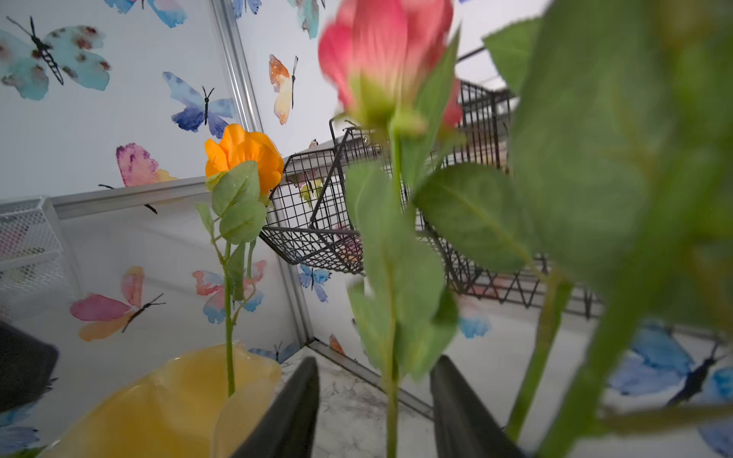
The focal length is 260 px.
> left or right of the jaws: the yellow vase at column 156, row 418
left
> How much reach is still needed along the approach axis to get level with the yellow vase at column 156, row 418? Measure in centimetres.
5.6 centimetres
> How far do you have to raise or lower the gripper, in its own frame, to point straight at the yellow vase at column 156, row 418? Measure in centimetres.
13.3 centimetres down
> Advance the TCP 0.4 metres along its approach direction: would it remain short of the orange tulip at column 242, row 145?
no
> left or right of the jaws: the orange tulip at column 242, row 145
left
